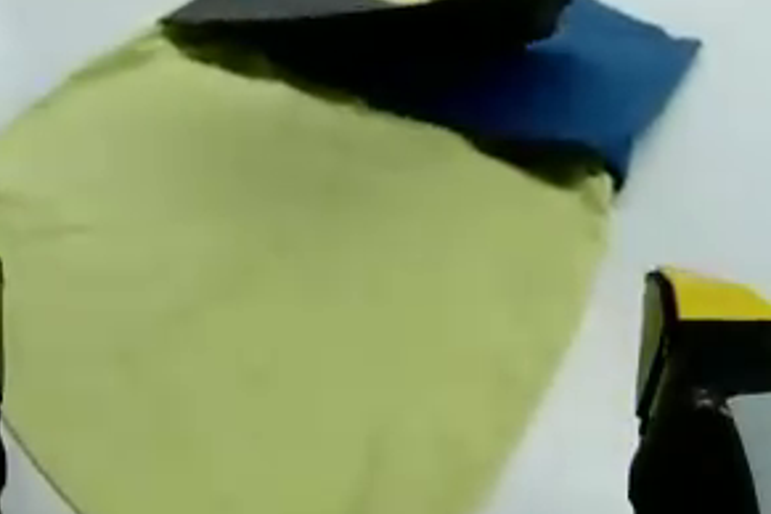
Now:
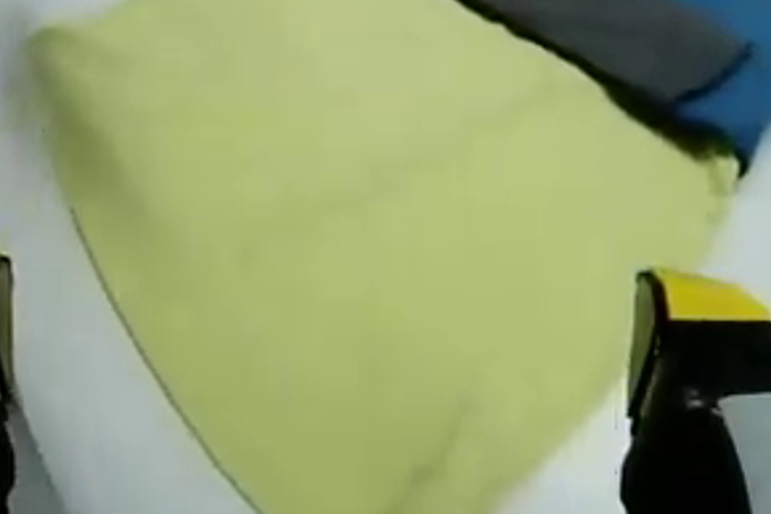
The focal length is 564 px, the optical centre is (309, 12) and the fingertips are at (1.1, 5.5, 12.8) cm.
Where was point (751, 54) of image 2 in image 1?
[609, 76]
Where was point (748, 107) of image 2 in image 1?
[615, 126]
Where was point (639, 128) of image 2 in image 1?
[506, 169]
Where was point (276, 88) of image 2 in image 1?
[136, 198]
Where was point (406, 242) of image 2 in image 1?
[283, 320]
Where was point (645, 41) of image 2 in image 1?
[500, 85]
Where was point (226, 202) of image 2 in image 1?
[101, 309]
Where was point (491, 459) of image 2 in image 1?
out of view
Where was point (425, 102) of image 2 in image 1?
[283, 186]
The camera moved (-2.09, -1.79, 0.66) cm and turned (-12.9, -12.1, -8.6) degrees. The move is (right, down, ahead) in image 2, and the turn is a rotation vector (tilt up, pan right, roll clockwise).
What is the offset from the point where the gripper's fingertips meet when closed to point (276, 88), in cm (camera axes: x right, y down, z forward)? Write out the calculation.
Same point in image 1: (136, 198)
Lens distortion: too large to triangulate
Depth by eye ≈ 29.5 cm
Right of the camera = (x - centre x) * depth / focal length = (276 - 309) * 29.5 / 564 = -1.7 cm
Down from the camera = (y - centre y) * depth / focal length = (88 - 12) * 29.5 / 564 = 4.0 cm
Offset = (right, down, depth) - fingertips = (-1.7, 4.0, 29.5) - (1.1, 5.5, 12.8) = (-2.8, -1.5, 16.7) cm
Between the fingers? no
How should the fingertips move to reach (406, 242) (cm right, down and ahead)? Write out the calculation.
Same point in image 1: (283, 320)
Lens distortion: too large to triangulate
Depth by eye ≈ 21.2 cm
Right of the camera ≈ 3.9 cm
Down from the camera ≈ 9.3 cm
Offset = (right, down, depth) - fingertips = (3.9, 9.3, 21.2) - (1.1, 5.5, 12.8) = (2.8, 3.8, 8.4) cm
Between the fingers? no
